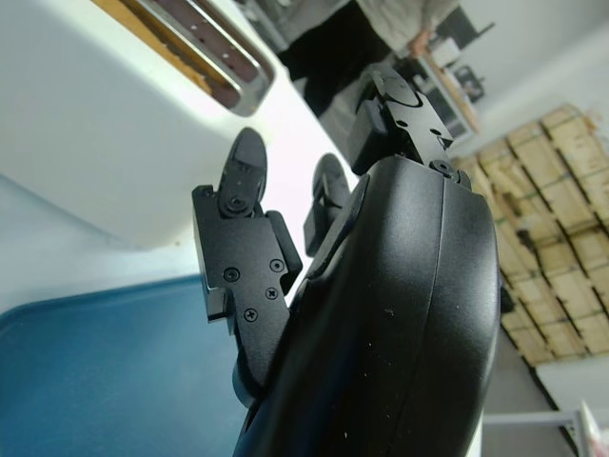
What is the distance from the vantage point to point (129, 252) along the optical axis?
0.23 m

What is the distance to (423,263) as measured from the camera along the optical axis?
0.201 feet

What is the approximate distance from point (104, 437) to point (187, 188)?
163 millimetres

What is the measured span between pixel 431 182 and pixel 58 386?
0.23 m

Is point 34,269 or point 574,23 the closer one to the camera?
point 34,269

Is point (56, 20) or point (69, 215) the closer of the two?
point (56, 20)

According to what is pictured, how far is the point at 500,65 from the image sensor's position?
2.53m

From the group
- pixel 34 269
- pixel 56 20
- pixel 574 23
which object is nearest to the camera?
pixel 56 20

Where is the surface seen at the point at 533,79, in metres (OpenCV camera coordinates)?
(2.050, -1.258, 2.434)

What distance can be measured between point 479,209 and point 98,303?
236 mm

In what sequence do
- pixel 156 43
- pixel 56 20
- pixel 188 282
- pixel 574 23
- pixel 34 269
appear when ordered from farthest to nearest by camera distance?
pixel 574 23 > pixel 188 282 > pixel 34 269 > pixel 156 43 > pixel 56 20

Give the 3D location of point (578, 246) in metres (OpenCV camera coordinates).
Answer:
(2.306, 0.173, 2.300)

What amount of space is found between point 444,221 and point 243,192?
5.5cm

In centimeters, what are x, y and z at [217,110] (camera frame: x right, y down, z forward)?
(-4.0, -5.7, 14.4)

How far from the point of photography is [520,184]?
95.33 inches

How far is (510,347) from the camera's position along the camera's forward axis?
9.025ft

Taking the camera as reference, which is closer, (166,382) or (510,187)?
(166,382)

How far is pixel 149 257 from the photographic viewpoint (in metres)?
0.24

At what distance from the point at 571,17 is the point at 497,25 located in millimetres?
534

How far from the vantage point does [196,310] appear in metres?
0.25

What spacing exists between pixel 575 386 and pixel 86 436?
153.42 inches

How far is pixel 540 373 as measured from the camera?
2723 millimetres

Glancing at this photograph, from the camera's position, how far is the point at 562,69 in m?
2.30
